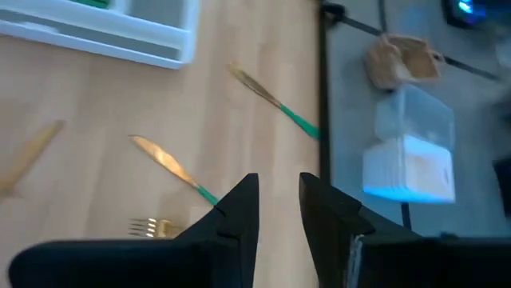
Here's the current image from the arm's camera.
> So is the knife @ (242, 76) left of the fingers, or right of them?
Left.
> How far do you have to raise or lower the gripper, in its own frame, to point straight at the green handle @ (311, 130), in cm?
Down: 10.9 cm.
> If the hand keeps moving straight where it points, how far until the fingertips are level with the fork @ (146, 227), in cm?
Around 21.7 cm.
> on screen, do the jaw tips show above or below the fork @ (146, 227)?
Above.
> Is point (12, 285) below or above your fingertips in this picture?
Below.
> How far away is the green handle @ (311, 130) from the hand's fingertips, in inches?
Around 17.3 in.
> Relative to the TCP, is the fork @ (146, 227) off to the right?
No.
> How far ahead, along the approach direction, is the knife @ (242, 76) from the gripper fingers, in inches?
Around 16.7 in.
